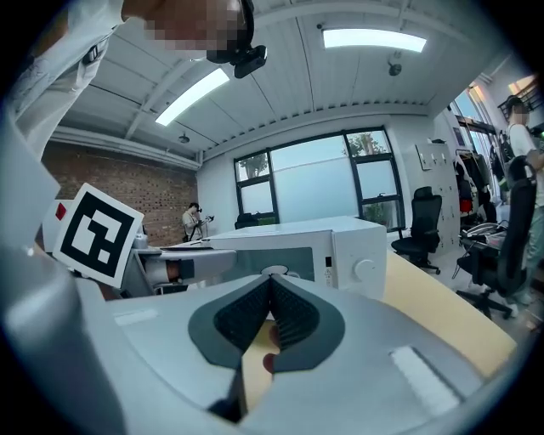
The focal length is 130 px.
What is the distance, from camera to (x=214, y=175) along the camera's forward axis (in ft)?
9.909

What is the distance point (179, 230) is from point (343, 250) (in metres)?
3.364

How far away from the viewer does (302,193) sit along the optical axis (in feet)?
8.245

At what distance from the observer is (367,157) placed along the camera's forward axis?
200.4 cm

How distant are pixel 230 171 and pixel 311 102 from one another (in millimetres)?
2204

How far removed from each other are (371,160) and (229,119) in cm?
277.7

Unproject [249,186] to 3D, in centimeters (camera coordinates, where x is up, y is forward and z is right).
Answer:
(66.8, 296.7, -53.7)

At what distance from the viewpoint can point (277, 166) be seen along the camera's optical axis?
2673 millimetres

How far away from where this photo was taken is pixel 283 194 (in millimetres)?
2663

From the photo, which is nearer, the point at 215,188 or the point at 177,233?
the point at 177,233

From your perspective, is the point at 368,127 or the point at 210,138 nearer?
the point at 368,127

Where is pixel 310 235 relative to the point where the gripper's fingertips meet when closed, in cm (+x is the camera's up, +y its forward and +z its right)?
(1.1, 14.2, 8.4)

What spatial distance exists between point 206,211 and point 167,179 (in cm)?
121.6

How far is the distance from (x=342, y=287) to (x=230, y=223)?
2.951 m

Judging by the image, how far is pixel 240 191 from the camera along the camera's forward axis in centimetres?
304.2

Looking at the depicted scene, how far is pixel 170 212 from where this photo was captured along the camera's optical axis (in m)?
2.456

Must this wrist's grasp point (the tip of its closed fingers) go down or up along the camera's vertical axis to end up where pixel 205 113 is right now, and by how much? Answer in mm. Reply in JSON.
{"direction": "up", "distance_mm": 1773}

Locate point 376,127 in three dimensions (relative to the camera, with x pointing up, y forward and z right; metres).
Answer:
(1.747, 1.852, 2.103)

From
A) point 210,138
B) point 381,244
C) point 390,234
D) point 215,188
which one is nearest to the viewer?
point 381,244

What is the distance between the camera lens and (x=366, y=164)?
2.031 metres

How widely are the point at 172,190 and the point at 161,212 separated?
59.1 centimetres

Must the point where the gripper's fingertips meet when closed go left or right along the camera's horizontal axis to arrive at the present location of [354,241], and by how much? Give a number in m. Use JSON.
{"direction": "right", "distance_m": 0.148}

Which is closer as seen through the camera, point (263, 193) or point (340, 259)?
point (340, 259)

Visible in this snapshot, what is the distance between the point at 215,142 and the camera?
2.637m

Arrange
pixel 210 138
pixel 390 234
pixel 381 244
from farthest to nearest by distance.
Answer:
pixel 210 138 → pixel 390 234 → pixel 381 244

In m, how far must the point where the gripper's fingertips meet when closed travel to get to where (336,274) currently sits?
0.177

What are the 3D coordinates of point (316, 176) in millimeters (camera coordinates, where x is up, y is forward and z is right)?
(757, 2394, 872)
